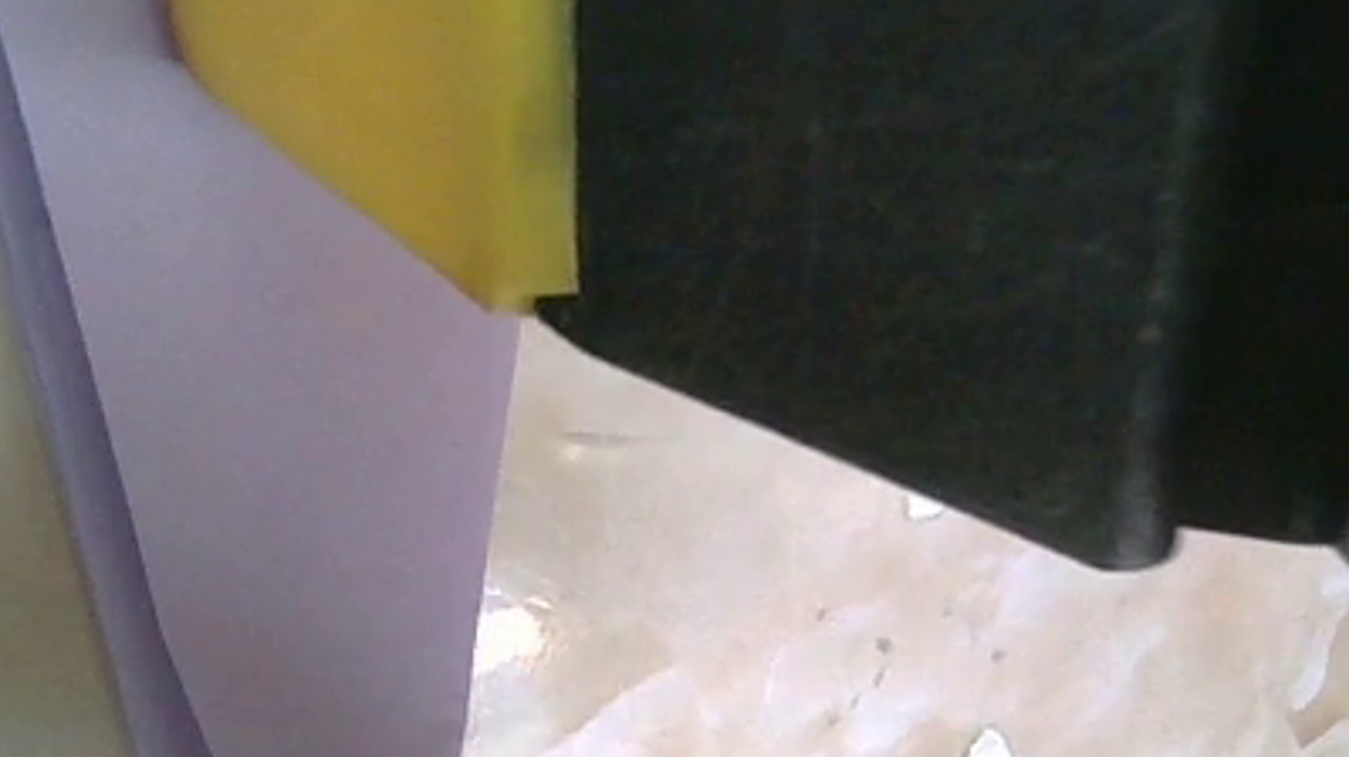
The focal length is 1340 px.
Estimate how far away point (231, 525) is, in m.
0.098
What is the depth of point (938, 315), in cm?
6.5
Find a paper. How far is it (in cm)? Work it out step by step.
Position in the image: (272, 390)
Opposite edges: (55, 458), (511, 333)
Size in the image = sqrt((511 - 55)^2 + (458 - 333)^2) = 473 px
Real size: about 3.6 cm
Depth = focal length * real size / size in the image = 1340 * 3.6 / 473 = 10.2 cm
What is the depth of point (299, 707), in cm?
10.4
